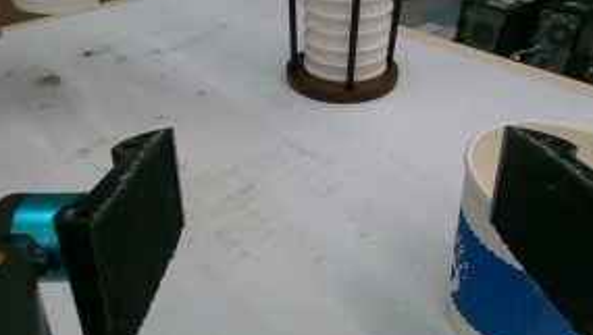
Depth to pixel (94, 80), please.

18 in

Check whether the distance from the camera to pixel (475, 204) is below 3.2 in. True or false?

false

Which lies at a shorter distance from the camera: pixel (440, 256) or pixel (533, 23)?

pixel (440, 256)

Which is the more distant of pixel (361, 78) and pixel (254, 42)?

pixel (254, 42)

